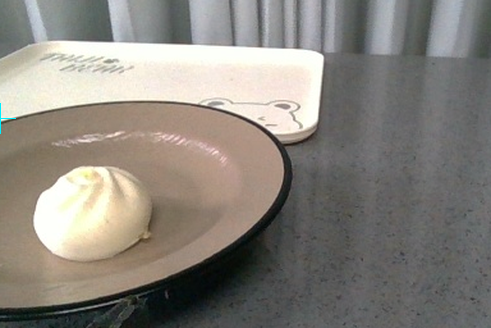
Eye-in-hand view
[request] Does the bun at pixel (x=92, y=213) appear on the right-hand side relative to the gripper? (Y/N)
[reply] N
